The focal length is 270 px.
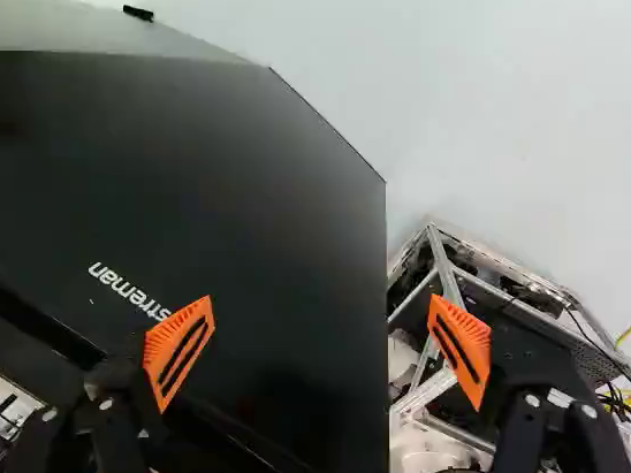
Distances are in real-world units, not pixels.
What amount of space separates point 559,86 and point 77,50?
934 mm

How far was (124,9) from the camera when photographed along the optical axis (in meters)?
0.753

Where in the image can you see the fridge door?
(205,184)

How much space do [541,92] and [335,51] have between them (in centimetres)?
52.1

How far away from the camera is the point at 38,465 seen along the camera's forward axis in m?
0.082

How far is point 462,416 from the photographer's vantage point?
503 mm

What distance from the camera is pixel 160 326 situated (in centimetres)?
14.3

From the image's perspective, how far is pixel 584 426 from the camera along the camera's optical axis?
89mm

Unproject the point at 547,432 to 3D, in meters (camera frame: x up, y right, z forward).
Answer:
(-0.072, 0.086, 0.095)

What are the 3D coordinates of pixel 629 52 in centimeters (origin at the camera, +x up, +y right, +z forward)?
(42.1, 71.5, 58.2)

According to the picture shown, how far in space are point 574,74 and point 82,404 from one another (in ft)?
3.234

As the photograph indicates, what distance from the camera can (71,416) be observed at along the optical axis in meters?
0.103

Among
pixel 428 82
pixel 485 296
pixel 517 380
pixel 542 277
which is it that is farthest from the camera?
pixel 542 277

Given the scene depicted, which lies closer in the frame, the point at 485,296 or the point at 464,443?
the point at 464,443

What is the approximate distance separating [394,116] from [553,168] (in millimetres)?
454

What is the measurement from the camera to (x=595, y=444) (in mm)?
83

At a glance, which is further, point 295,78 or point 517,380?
point 295,78

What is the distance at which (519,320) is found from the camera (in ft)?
1.980
